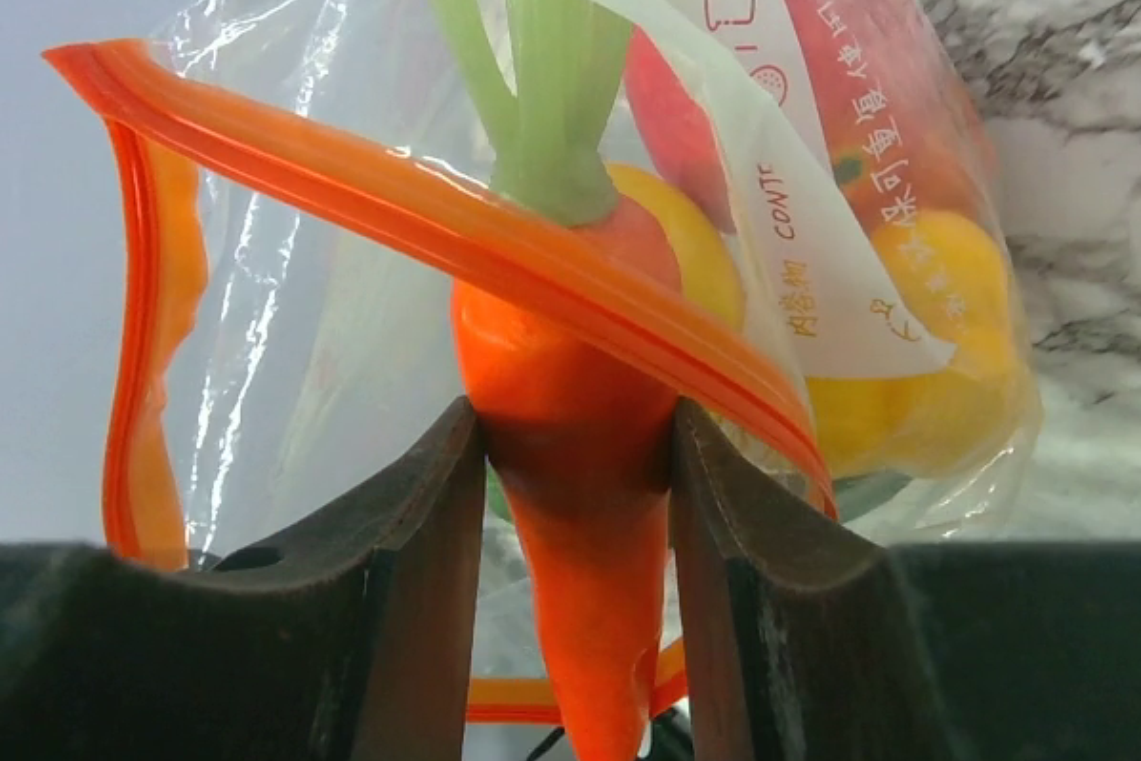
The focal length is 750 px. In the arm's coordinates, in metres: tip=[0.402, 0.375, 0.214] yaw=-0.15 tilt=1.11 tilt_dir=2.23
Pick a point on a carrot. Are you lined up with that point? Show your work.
Carrot: pixel (575, 418)
Spot straight below the gripper: (1061, 307)
Error right in the picture ≈ 0.019 m, after correcting for the viewing angle (in raw pixels, the point is left of the landing spot)
Error up in the picture ≈ 0.008 m, after correcting for the viewing angle (in raw pixels, the point is below the landing spot)
Picture right, in the arm's axes = (cos(yaw), sin(yaw)) = (cos(-0.15), sin(-0.15)) = (0.989, -0.149)
Picture up, in the arm's axes = (-sin(yaw), cos(yaw)) = (0.149, 0.989)
Move = error right * picture right + error up * picture up = 0.019 * (0.989, -0.149) + 0.008 * (0.149, 0.989) = (0.020, 0.005) m
New position = tip + move = (0.402, 0.375) + (0.020, 0.005) = (0.422, 0.380) m
Length of the move = sqrt(0.020^2 + 0.005^2) = 0.021 m
Lined up (within 0.02 m)? 0.021 >= 0.02, so no
